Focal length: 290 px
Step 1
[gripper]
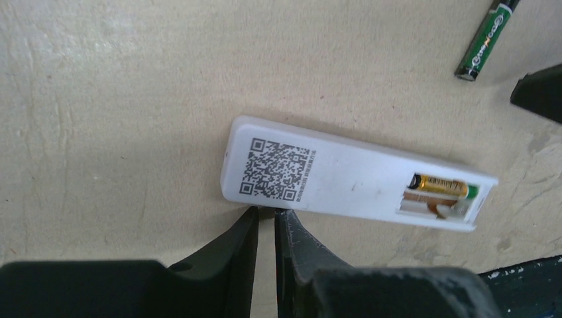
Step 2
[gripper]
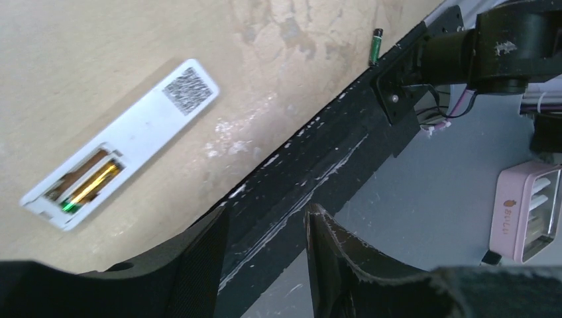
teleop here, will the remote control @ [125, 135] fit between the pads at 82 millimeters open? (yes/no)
yes

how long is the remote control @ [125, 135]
approx. 148 millimeters

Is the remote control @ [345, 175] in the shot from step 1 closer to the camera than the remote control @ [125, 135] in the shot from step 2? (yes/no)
yes

